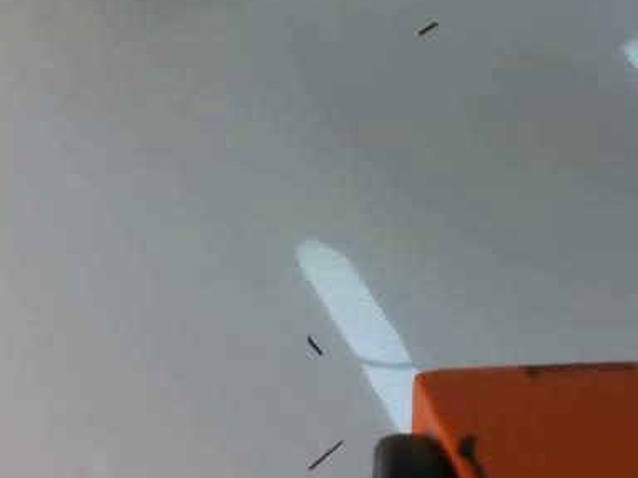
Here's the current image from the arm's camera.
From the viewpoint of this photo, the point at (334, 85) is 17in away.
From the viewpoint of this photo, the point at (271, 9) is 17in away.
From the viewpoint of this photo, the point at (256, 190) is 16in away.
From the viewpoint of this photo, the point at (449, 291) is 17in away.
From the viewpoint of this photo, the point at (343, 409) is 16in away.
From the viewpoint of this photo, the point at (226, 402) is 15in away.
